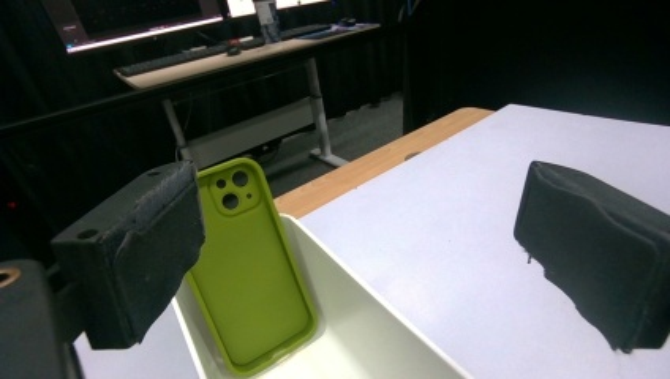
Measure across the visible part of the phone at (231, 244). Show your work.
Actual size ~ 15.1 cm
Edges: (205, 170), (274, 360)
Size in pixels = sqrt((274 - 205)**2 + (360 - 170)**2) = 202 px
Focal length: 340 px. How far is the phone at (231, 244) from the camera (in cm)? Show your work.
Distance from the camera = focal length * actual size / size in pixels = 340 * 15.1 / 202 = 25.4 cm
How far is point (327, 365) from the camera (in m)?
0.252
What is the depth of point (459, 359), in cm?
24.8
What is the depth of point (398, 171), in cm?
49.9
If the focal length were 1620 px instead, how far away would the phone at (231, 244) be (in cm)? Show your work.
Distance from the camera = focal length * actual size / size in pixels = 1620 * 15.1 / 202 = 121.1 cm
